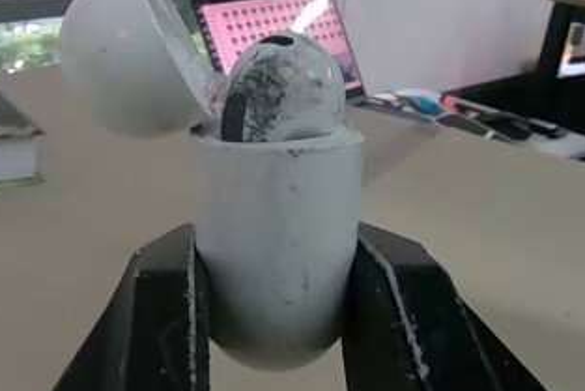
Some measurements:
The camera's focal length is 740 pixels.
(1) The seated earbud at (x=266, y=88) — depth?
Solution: The depth is 3.2 in.
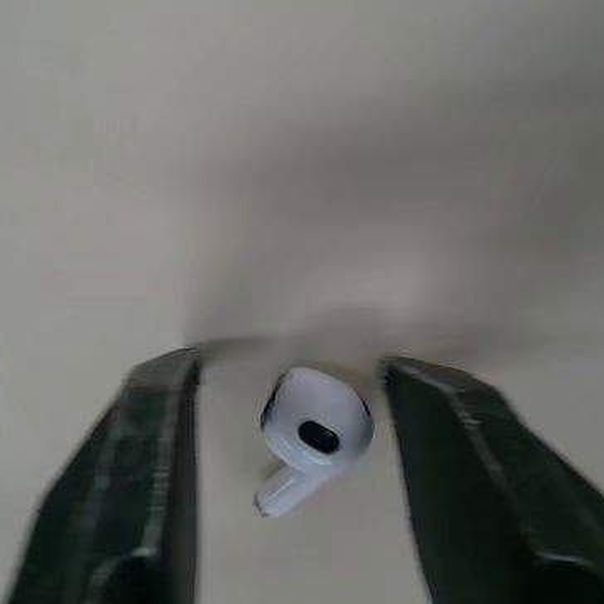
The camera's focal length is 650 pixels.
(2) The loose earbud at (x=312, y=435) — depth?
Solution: The depth is 4.2 in.
